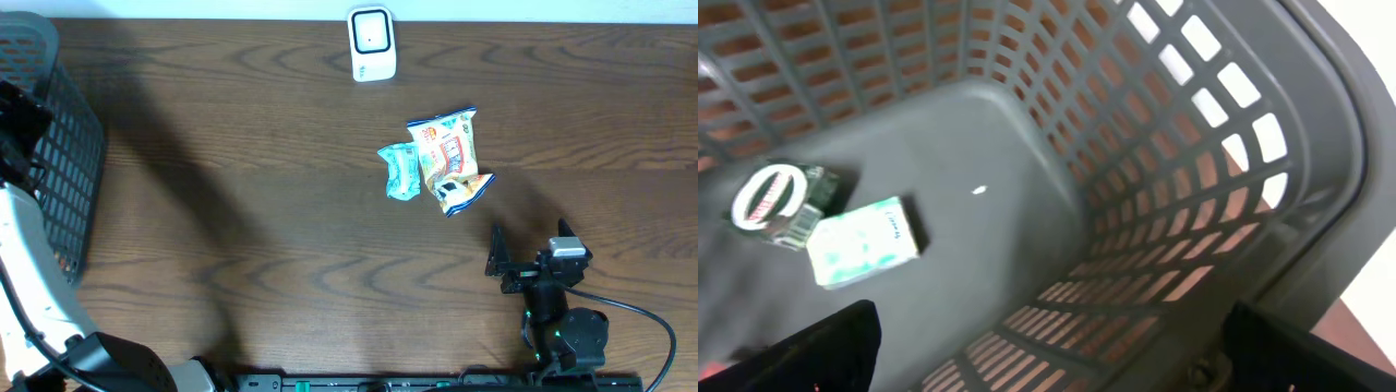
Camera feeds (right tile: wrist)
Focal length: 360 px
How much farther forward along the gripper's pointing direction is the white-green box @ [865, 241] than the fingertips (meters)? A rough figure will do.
0.15 m

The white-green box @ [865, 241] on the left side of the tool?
yes

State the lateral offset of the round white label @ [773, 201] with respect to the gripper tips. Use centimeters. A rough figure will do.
20 cm to the left

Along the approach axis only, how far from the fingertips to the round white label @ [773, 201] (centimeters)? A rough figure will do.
15 cm

